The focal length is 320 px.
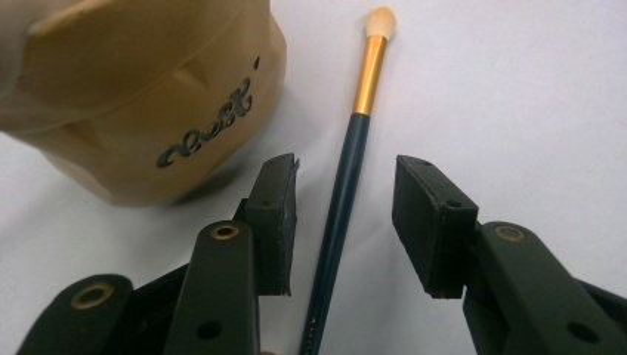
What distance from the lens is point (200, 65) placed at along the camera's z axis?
0.229 feet

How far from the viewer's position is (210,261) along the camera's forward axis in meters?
0.060

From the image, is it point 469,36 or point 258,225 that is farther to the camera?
point 469,36

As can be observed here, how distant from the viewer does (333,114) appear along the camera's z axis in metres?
0.126

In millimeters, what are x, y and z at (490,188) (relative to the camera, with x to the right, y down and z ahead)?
(66, 4, 119)

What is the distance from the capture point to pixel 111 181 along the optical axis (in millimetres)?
84

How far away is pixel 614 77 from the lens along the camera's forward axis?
129 millimetres

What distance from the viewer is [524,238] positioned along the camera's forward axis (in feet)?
0.221

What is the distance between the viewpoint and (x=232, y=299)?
52 mm

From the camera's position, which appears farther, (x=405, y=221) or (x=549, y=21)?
(x=549, y=21)

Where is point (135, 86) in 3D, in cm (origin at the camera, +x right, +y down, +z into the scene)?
(-3.4, -1.8, 6.1)

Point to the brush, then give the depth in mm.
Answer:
(348, 170), 115 mm

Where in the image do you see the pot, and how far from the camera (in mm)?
(148,89), 65 mm

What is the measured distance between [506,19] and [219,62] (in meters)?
0.127

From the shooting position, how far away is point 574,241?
4.52 inches

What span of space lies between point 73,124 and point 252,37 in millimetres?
44

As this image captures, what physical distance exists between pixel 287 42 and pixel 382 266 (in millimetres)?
97

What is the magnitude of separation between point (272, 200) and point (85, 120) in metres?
0.041

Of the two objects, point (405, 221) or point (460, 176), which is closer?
point (405, 221)
